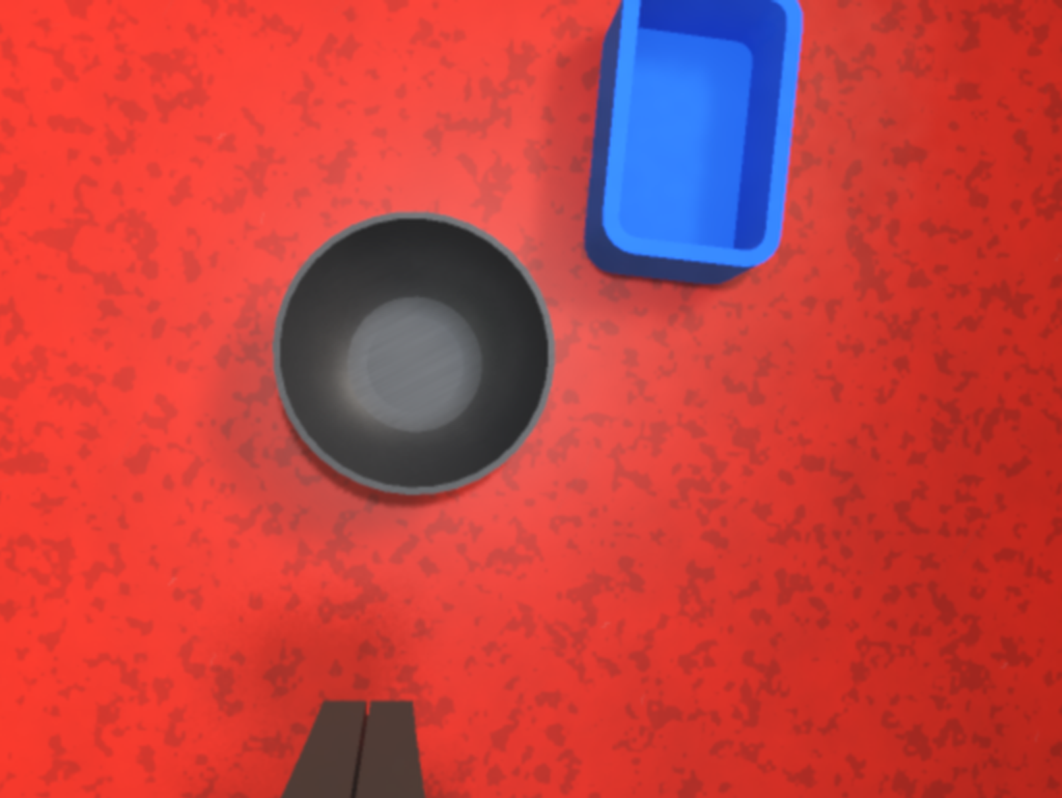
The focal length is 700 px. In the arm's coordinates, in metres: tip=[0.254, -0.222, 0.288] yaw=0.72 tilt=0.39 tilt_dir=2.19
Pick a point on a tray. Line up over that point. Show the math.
Tray: pixel (692, 138)
Where the gripper would land: (399, 525)
Offset right in the image ≈ 0.147 m
Offset up in the image ≈ 0.196 m
Image right, in the arm's axes = (cos(yaw), sin(yaw)) = (cos(0.72), sin(0.72)) = (0.752, 0.659)
Image up, in the arm's axes = (-sin(yaw), cos(yaw)) = (-0.659, 0.752)
Move = offset right × image right + offset up × image up = 0.147 × (0.752, 0.659) + 0.196 × (-0.659, 0.752) = (-0.019, 0.244) m
New position = tip + move = (0.254, -0.222) + (-0.019, 0.244) = (0.235, 0.022) m
Distance to move = √((-0.019)² + 0.244²) = 0.245 m
Lined up before moving (within 0.02 m)? 0.245 ≥ 0.02, so no
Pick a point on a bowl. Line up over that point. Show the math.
Bowl: pixel (414, 352)
Where the gripper would land: (399, 525)
Offset right in the image ≈ 0.007 m
Offset up in the image ≈ 0.087 m
Image right, in the arm's axes = (cos(yaw), sin(yaw)) = (cos(0.72), sin(0.72)) = (0.752, 0.659)
Image up, in the arm's axes = (-sin(yaw), cos(yaw)) = (-0.659, 0.752)
Move = offset right × image right + offset up × image up = 0.007 × (0.752, 0.659) + 0.087 × (-0.659, 0.752) = (-0.052, 0.070) m
New position = tip + move = (0.254, -0.222) + (-0.052, 0.070) = (0.202, -0.152) m
Distance to move = √((-0.052)² + 0.070²) = 0.087 m
Lined up before moving (within 0.02 m)? 0.087 ≥ 0.02, so no
